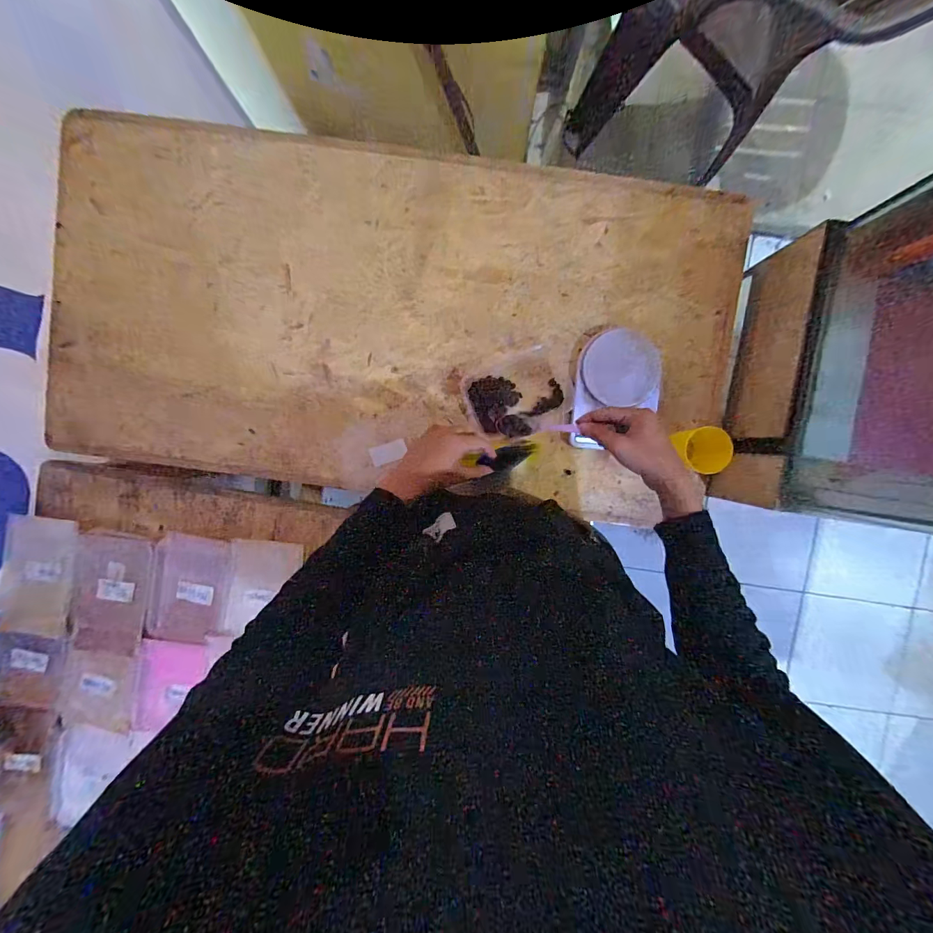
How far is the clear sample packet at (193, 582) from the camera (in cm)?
67.6
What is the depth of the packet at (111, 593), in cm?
66.9
